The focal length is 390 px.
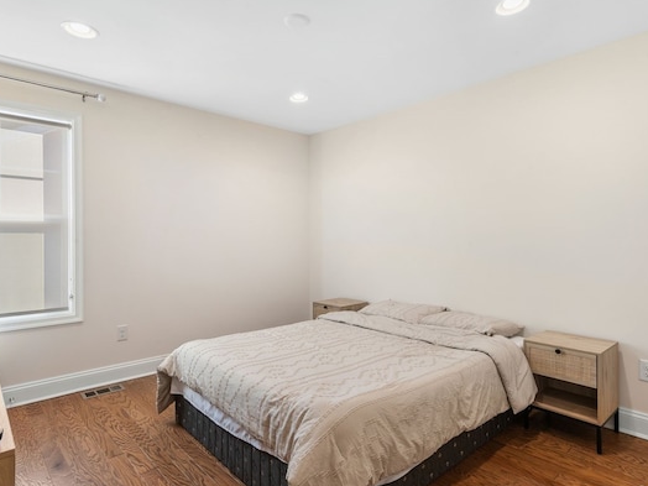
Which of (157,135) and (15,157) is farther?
(157,135)

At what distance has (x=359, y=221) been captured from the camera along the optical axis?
4.21m

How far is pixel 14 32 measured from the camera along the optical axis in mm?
2357

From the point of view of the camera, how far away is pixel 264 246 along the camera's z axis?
4.35 meters

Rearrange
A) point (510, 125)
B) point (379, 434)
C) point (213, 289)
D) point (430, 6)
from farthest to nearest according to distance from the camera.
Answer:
point (213, 289)
point (510, 125)
point (430, 6)
point (379, 434)

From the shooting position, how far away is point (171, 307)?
3.63 m

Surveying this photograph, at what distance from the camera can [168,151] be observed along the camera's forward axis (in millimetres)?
3589

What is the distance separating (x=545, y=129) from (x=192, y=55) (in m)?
2.57

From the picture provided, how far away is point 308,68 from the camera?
2870 mm

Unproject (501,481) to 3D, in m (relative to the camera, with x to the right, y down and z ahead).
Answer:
(0.92, 1.24, 2.02)

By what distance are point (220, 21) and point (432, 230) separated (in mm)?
2368

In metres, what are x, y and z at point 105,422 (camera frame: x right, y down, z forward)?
(-1.49, 1.22, 2.61)

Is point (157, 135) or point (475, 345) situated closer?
point (475, 345)

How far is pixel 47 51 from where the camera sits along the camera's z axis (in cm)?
258

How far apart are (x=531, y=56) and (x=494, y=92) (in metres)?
0.42

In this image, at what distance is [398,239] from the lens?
383 cm

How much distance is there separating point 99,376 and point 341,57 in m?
3.18

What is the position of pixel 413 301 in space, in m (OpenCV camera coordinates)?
(0.85, 0.55, 3.69)

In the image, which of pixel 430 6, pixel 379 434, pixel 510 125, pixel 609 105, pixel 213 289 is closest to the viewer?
pixel 379 434

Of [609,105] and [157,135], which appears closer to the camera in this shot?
[609,105]

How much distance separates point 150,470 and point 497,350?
7.01ft

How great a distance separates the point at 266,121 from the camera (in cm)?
419

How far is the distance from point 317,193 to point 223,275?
1.51 meters
